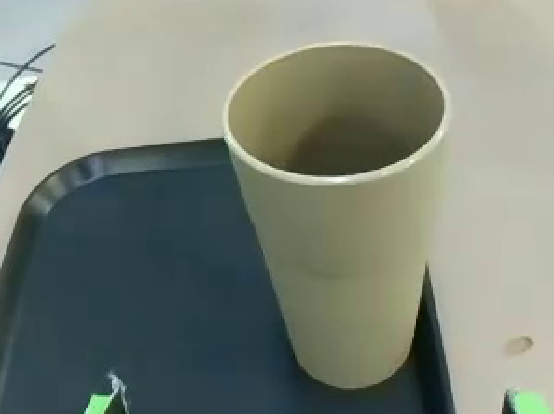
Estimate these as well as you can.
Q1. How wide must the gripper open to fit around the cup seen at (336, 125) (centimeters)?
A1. 7.0 centimeters.

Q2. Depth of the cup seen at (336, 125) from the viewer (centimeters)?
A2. 29.6 centimeters.

